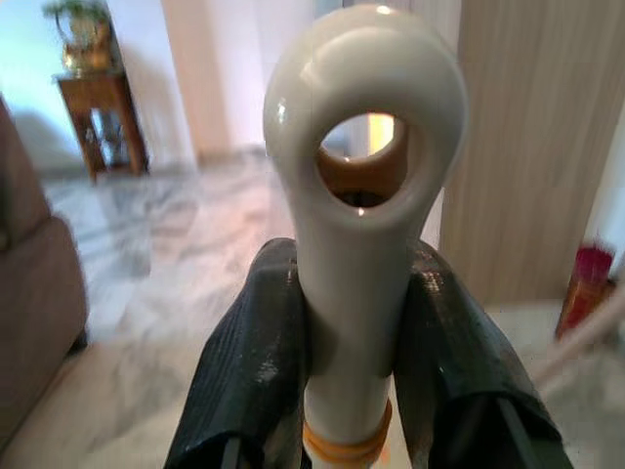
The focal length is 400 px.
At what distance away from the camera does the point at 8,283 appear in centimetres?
83.3

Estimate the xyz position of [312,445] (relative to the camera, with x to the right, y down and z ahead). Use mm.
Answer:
(-1, 52, 97)

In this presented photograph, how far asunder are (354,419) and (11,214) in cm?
104.2

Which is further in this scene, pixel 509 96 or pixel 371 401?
pixel 509 96

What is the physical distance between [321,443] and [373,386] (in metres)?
0.02

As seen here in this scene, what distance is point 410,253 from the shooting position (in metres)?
0.07

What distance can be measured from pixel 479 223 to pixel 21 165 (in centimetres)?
114.6

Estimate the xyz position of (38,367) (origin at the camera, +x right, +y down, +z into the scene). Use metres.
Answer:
(-0.652, 0.314, 0.916)

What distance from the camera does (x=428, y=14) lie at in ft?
3.38

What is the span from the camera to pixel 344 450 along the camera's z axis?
95 mm

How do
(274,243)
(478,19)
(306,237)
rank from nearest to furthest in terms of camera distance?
(306,237)
(274,243)
(478,19)

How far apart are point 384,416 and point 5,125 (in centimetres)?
109.6

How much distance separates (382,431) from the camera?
0.10m

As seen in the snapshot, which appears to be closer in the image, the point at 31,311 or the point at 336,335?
the point at 336,335

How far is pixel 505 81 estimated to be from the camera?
3.024ft

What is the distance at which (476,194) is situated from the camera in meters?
1.03

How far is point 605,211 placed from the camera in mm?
1038

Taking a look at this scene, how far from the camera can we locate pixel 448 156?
61 millimetres

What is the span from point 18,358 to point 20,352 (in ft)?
0.04

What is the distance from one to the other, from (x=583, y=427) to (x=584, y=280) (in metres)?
0.33

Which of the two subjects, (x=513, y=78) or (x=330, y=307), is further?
(x=513, y=78)

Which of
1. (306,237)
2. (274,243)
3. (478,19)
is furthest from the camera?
(478,19)

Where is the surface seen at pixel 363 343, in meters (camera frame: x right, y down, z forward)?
(0.009, 0.020, 0.073)
